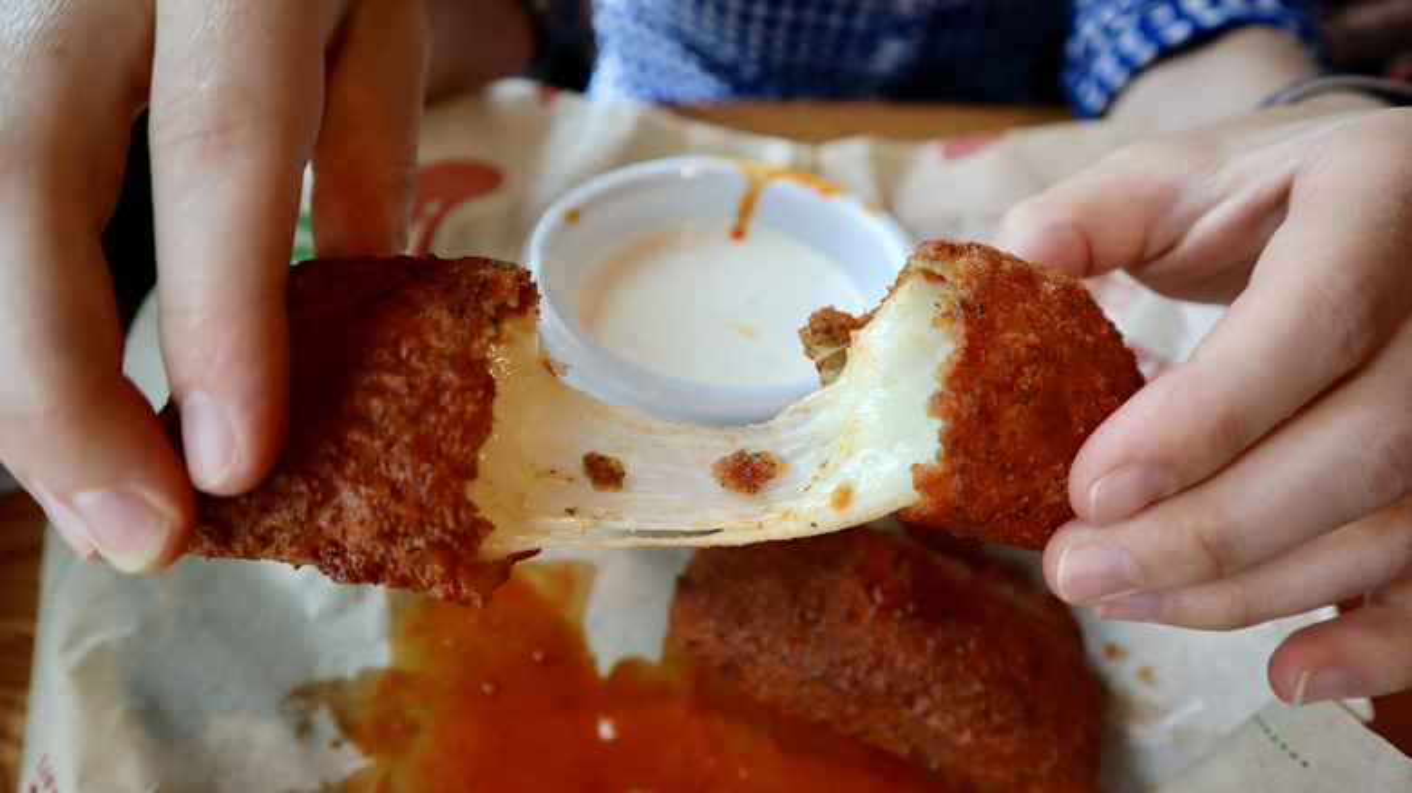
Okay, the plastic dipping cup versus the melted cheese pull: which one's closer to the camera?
the melted cheese pull
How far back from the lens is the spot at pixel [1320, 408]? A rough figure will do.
13cm
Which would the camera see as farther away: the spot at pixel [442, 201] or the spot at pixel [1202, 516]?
the spot at pixel [442, 201]
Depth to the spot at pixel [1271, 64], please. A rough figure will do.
24cm
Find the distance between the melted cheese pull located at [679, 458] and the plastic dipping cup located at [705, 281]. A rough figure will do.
8cm
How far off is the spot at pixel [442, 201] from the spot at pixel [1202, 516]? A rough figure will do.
15cm
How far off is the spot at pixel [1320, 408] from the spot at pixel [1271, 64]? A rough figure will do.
14cm
